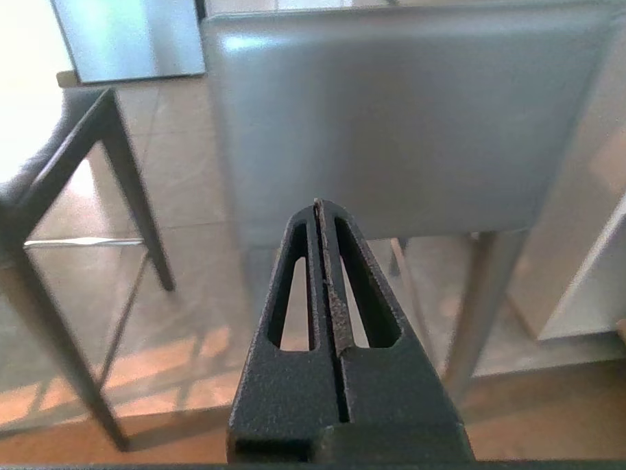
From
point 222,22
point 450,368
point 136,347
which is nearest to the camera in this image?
point 222,22

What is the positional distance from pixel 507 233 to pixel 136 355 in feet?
2.762

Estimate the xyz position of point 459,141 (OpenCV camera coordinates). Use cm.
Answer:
(14.8, -9.5, 45.9)

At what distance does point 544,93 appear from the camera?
17.09 inches

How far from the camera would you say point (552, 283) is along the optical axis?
2.879 ft

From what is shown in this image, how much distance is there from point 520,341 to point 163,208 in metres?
1.078

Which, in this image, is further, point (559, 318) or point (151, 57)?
point (151, 57)

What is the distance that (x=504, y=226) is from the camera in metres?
0.552

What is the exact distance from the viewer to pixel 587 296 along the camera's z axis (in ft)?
3.283

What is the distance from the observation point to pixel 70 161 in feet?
2.089

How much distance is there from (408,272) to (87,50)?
5.833 feet

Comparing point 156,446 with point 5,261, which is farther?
point 156,446

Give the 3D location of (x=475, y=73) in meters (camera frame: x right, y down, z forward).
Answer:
(0.148, -0.147, 0.411)

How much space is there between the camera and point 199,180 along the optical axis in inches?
59.74

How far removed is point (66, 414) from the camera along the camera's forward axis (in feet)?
2.956

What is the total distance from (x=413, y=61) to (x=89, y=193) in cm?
135.4

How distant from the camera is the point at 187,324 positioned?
1.080 meters

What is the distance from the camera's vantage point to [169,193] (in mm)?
1463

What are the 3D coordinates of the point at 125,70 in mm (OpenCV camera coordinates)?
(-900, -789, 2052)

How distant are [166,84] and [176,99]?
17.4cm

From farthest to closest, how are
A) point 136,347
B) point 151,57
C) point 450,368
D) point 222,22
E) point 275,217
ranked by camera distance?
point 151,57
point 136,347
point 450,368
point 275,217
point 222,22

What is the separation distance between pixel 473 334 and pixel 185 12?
186.9 cm

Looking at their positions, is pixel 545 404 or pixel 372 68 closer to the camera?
pixel 372 68
